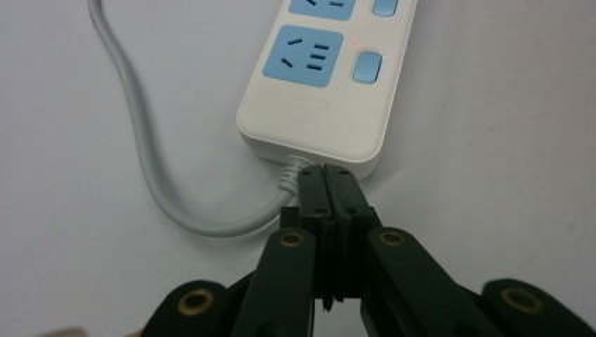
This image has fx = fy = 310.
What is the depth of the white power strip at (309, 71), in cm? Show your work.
Actual size ~ 6.9 cm
Endpoints: (259, 60), (394, 92)
Size in pixels = sqrt((394 - 259)**2 + (92 - 60)**2) = 139 px
Distance from the camera = focal length * actual size / size in pixels = 310 * 6.9 / 139 = 15.4 cm
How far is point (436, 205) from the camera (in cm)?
15.1
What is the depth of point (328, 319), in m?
0.14
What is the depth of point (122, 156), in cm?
18.0
